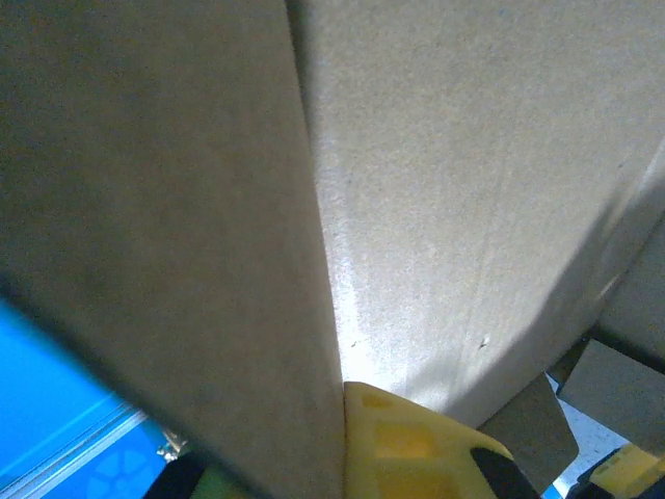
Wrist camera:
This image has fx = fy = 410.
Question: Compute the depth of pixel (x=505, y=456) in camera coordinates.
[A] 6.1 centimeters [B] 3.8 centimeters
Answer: [A] 6.1 centimeters

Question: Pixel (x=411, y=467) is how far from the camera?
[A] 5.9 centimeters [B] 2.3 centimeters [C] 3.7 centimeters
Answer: [A] 5.9 centimeters

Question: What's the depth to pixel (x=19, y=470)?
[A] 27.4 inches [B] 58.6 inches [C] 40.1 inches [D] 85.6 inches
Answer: [A] 27.4 inches

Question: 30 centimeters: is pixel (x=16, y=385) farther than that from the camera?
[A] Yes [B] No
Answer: [A] Yes

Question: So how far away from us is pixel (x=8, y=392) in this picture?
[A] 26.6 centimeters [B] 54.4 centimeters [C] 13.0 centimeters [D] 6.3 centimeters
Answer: [B] 54.4 centimeters

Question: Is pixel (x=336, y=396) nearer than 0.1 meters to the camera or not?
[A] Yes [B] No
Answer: [A] Yes

